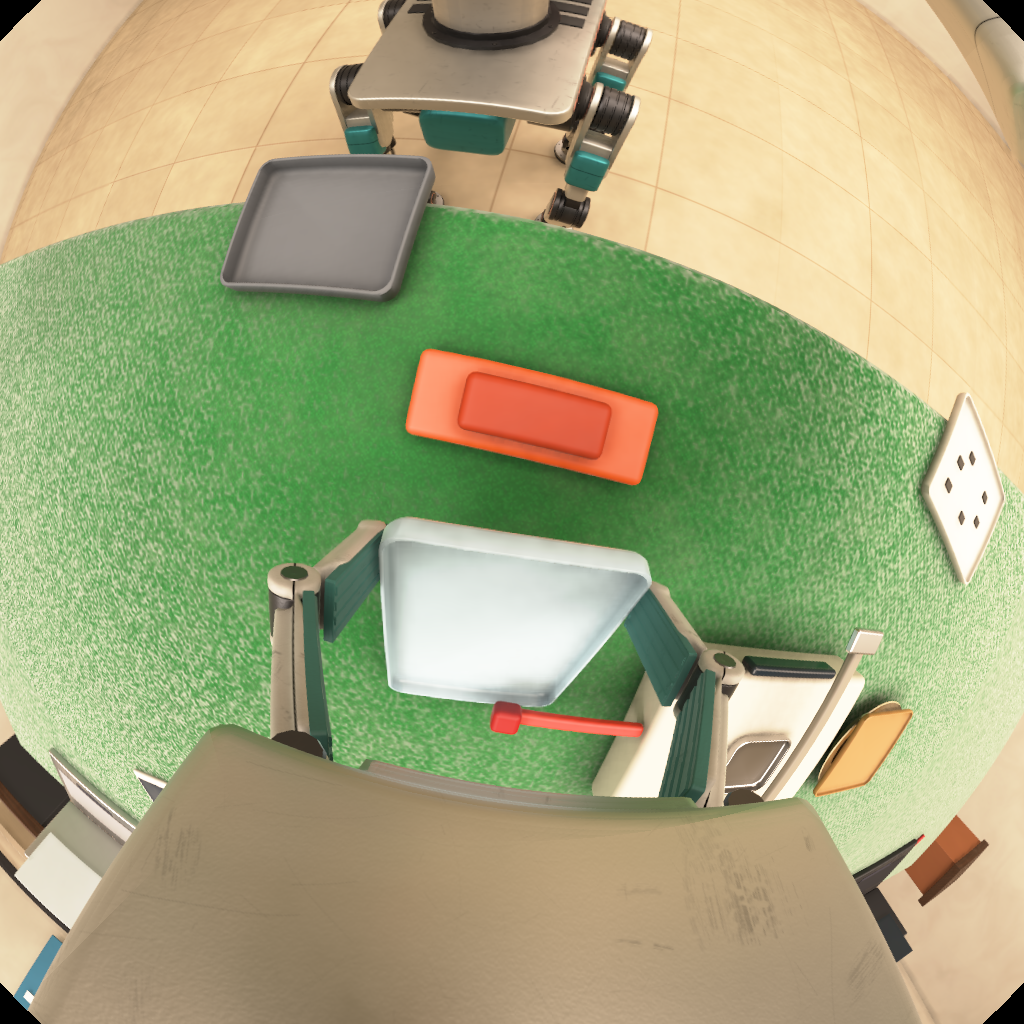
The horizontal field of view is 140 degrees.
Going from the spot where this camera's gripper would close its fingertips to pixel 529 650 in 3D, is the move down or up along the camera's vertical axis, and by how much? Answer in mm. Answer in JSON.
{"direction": "down", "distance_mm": 46}

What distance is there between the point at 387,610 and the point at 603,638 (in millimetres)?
106

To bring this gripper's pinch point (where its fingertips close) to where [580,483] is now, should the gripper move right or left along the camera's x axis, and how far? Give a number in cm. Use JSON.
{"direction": "right", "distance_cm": 4.1}

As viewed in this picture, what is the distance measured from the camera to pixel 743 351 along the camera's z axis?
9.21 inches

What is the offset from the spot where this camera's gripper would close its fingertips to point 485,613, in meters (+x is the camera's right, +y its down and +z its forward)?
(-0.013, 0.017, 0.029)

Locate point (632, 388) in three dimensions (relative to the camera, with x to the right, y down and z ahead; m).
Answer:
(0.073, -0.075, 0.240)

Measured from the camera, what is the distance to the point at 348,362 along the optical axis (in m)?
0.234

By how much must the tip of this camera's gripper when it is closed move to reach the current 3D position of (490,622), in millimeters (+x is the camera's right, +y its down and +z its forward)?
(-11, 23, 35)

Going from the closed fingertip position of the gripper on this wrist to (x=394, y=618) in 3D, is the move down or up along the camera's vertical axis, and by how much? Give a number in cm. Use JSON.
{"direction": "down", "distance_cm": 2.2}

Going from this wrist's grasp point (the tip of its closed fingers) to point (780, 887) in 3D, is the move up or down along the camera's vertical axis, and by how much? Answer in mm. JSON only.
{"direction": "down", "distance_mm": 17}

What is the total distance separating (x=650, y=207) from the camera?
2.777ft

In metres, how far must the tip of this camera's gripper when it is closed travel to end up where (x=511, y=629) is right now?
0.049

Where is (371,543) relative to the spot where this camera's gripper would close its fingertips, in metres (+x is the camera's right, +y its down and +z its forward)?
(-0.053, -0.020, -0.019)

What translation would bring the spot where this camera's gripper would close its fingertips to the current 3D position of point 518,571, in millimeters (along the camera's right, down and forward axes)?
(2, -7, 5)

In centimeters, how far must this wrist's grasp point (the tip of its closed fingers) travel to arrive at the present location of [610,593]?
4.8

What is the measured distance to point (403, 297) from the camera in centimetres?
22.6

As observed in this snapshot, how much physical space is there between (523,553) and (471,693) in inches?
6.22

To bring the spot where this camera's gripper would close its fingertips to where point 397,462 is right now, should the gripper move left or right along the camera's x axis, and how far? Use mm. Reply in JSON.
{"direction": "left", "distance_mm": 70}

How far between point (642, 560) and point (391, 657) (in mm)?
155

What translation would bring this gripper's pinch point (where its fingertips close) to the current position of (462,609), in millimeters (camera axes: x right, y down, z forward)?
(-24, 15, 27)
